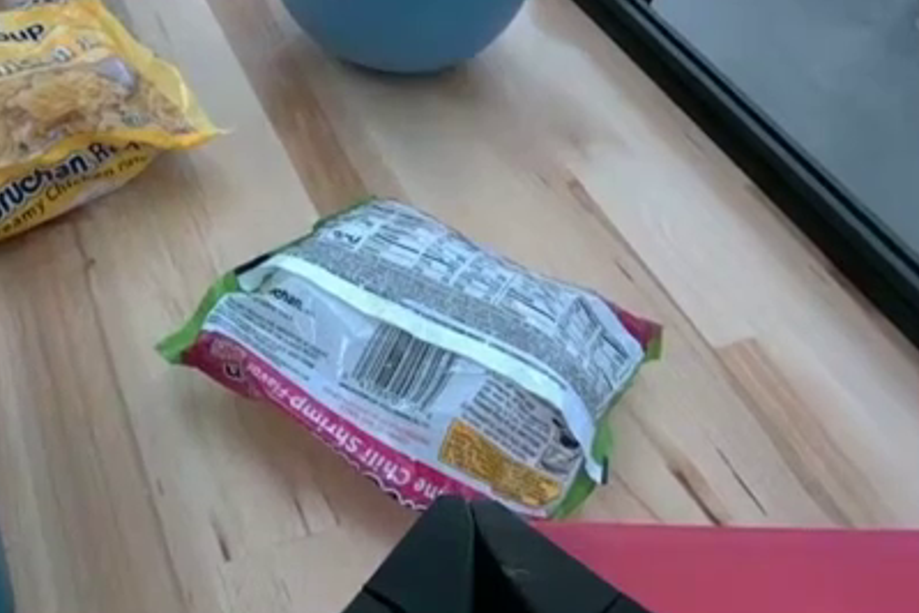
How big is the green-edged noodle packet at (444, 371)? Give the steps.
Real size ≈ 14.1 cm
Opposite edges: (230, 270), (607, 449)
Size in the image = sqrt((607 - 230)^2 + (449 - 270)^2) = 417 px
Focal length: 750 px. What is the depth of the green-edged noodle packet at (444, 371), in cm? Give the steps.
Depth = focal length * real size / size in the image = 750 * 14.1 / 417 = 25.4 cm
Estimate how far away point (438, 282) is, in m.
0.251
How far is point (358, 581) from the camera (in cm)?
23.4
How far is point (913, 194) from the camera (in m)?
2.007
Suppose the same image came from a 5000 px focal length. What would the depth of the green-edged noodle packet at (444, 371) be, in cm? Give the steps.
Depth = focal length * real size / size in the image = 5000 * 14.1 / 417 = 169.1 cm
